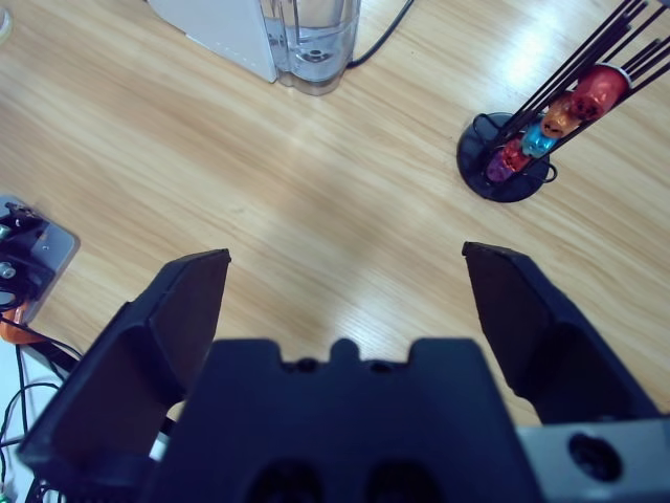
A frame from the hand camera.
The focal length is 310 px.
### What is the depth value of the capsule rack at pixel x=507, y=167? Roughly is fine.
32 centimetres

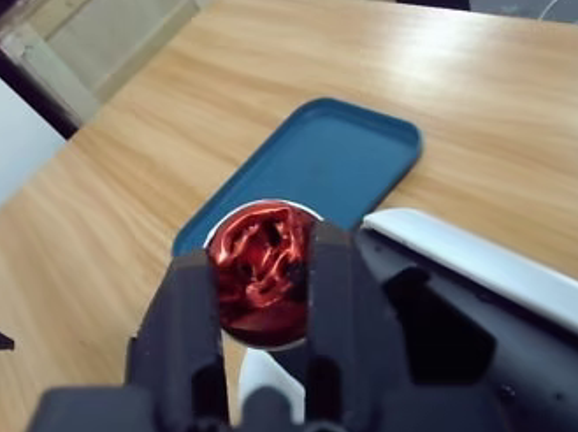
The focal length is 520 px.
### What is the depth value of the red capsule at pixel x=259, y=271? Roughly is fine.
12 centimetres

